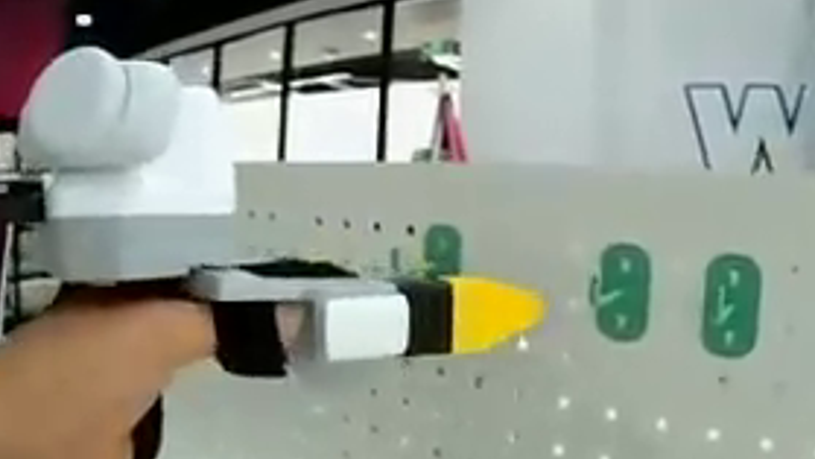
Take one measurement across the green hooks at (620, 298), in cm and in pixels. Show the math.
Actual size ≈ 4.5 cm
Opposite edges: (620, 244), (620, 340)
Size in the image = 340 − 244 = 96 px
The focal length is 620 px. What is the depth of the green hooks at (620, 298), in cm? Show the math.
Distance = focal length × actual size / size in the image = 620 × 4.5 / 96 = 29.1 cm
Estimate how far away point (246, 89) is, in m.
5.150
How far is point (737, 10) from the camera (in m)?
2.351
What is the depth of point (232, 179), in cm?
20.4
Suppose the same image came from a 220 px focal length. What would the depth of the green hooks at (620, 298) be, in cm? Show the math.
Distance = focal length × actual size / size in the image = 220 × 4.5 / 96 = 10.3 cm
